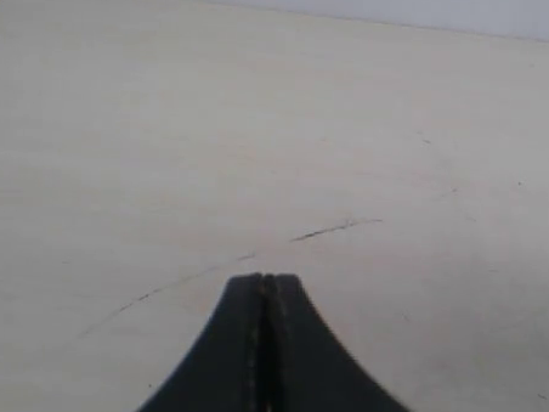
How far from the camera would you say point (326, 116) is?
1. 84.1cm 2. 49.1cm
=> 2
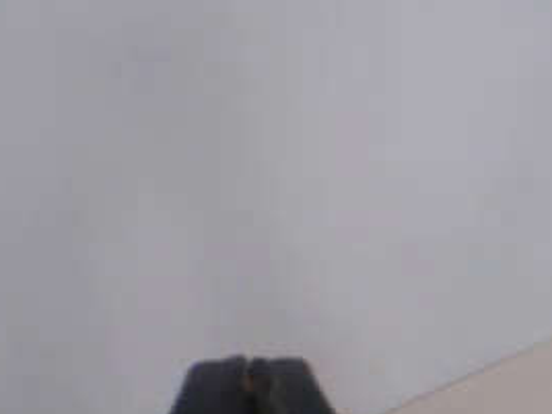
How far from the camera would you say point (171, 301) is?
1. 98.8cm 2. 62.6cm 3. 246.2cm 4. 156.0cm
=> 2
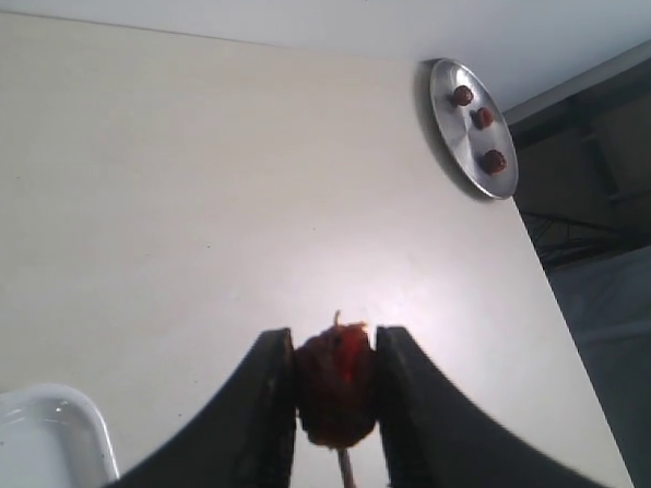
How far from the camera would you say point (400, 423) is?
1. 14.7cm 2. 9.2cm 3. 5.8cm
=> 2
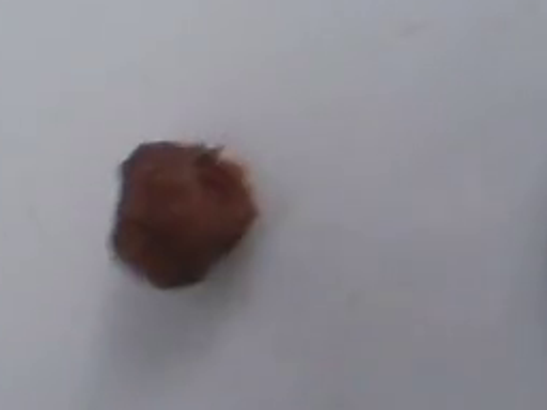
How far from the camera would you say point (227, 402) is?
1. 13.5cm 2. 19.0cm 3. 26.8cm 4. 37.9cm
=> 2
